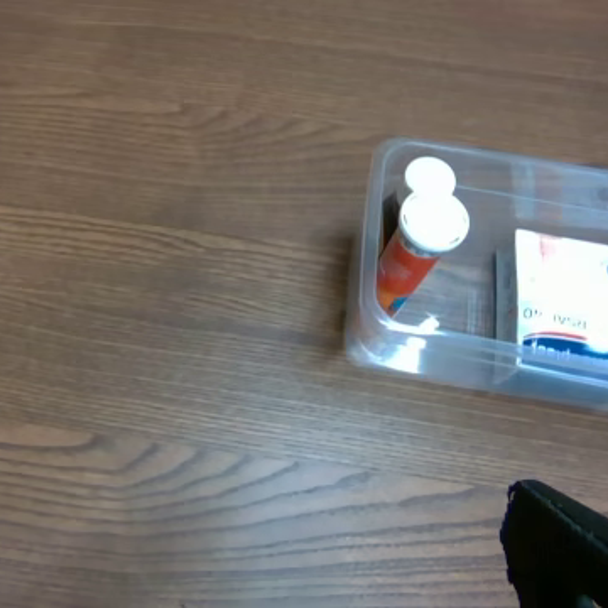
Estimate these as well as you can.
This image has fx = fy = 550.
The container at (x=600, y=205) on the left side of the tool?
no
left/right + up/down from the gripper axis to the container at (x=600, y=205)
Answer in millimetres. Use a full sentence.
The in-plane displacement from the gripper axis to the container at (x=600, y=205) amounts to 238 mm right and 27 mm down.
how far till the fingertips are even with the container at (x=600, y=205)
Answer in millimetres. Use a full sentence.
Along the tool axis, the container at (x=600, y=205) sits beyond the tool tip by 282 mm.
